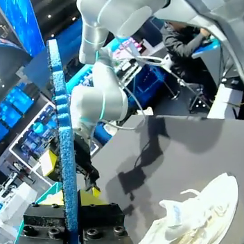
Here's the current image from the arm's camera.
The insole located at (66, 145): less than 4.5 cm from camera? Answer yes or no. no
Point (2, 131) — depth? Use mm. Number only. 4480
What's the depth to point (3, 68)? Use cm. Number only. 380.6
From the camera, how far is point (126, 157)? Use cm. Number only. 69.7
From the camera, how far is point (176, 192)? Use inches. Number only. 13.9
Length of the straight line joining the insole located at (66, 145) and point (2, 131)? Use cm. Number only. 647.7
